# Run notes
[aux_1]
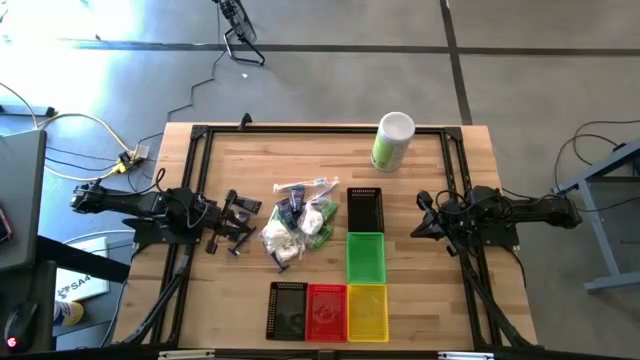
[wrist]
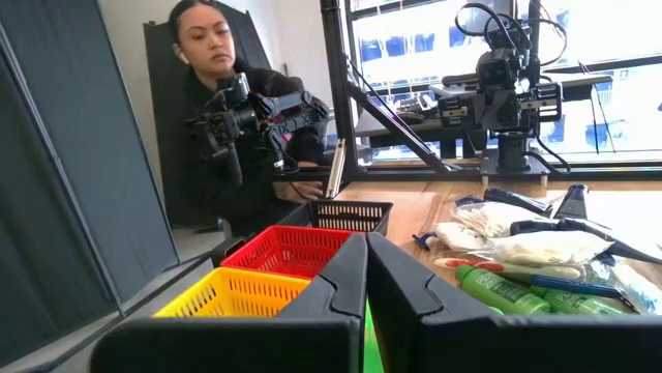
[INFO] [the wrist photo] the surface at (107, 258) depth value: 1.67 m
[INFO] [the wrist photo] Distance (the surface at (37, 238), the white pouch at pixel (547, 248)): 1.82 m
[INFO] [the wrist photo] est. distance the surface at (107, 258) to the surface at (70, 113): 0.71 m
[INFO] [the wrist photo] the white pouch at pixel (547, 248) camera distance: 0.31 m
